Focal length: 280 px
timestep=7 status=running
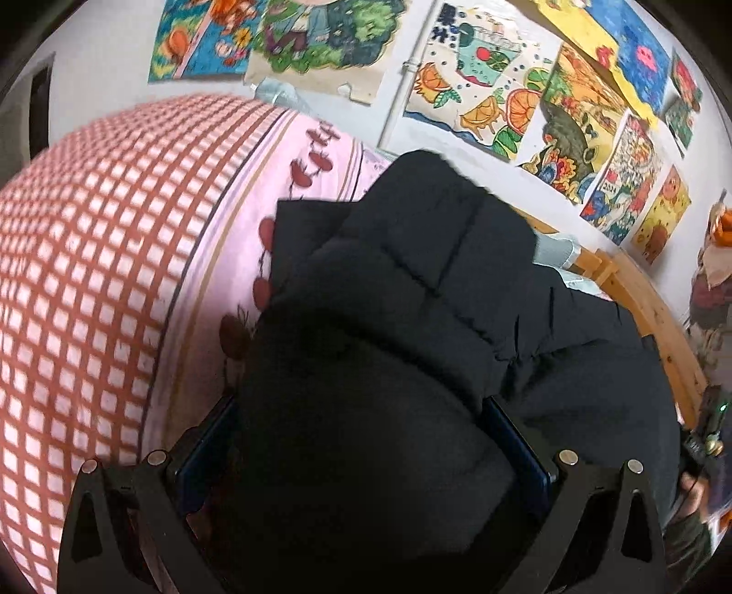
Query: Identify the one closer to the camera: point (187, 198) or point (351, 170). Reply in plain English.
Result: Closer: point (187, 198)
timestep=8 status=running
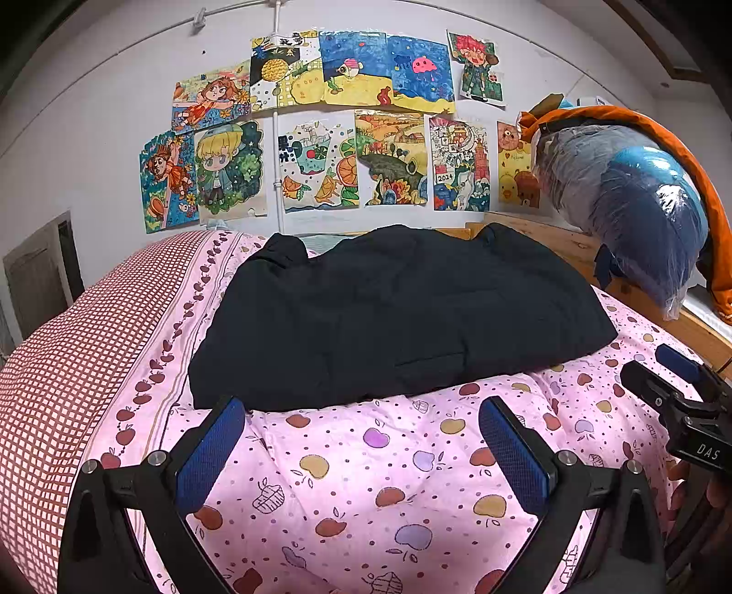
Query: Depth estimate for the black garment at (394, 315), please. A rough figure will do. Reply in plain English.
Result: I'd say 25 centimeters.
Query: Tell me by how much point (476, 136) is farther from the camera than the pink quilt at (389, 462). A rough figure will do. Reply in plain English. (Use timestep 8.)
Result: Estimated 69 centimeters.
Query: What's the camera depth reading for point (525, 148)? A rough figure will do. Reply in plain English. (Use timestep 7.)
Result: It's roughly 46 centimeters from the lens.
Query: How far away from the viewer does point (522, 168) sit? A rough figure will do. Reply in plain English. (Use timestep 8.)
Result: 96 centimeters or so.
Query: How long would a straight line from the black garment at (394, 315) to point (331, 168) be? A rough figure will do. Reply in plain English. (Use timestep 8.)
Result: Around 81 centimeters, point to point.
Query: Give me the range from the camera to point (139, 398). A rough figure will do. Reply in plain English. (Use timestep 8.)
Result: It's about 19 centimeters away.
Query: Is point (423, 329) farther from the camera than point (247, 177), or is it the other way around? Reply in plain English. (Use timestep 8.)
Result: Point (247, 177) is the farther one.
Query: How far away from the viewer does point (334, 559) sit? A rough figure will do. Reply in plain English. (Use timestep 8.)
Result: Estimated at 11 centimeters.
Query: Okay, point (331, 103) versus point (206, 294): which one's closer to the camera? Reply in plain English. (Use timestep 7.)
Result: Looks like point (206, 294).
